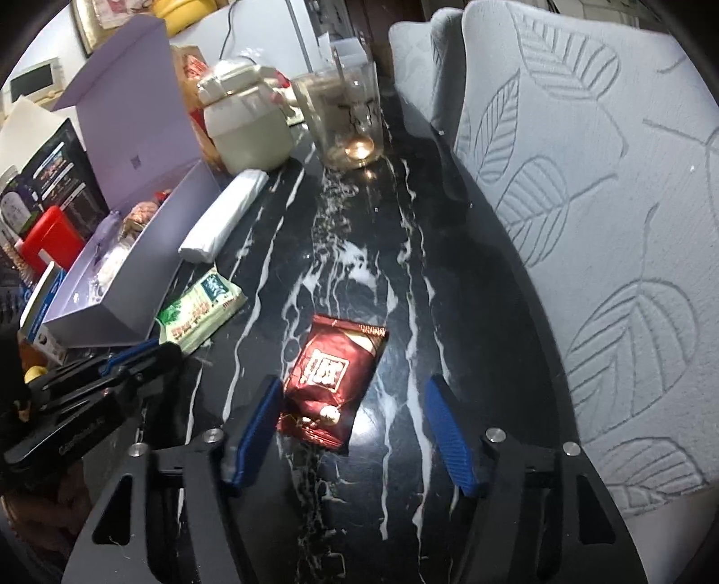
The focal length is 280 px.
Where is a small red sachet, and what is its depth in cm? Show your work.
Location: (326, 386)
Endpoints: (294, 365), (364, 392)
Span in the image = √((364 − 294)² + (392 − 365)²) = 75 px
True span ≈ 3.6 cm
Depth = focal length × true span / span in the image = 280 × 3.6 / 75 = 13.4 cm
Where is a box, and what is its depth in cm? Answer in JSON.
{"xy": [143, 148], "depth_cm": 23.9}
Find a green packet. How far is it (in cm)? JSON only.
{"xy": [208, 305], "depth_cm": 17.5}
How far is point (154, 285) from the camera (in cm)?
19.6
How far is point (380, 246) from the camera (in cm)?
18.5
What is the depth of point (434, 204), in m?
0.203
